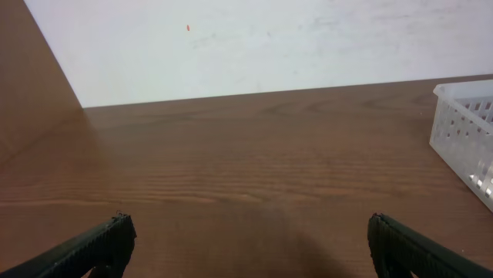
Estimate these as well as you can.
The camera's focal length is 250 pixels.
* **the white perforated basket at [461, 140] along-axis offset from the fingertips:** 0.195 meters
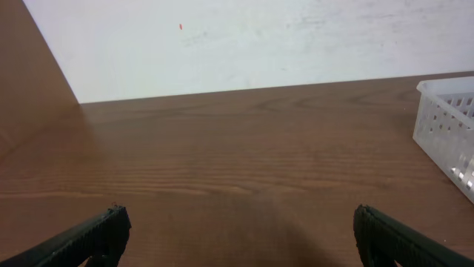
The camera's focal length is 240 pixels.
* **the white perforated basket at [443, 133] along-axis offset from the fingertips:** 0.195 meters
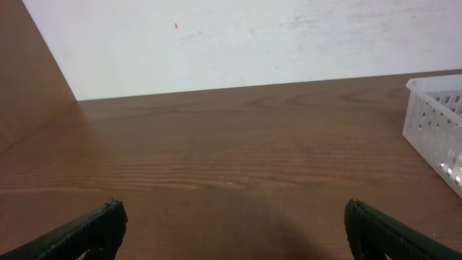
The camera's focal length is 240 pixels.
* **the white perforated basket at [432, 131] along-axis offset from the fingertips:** 0.195 meters
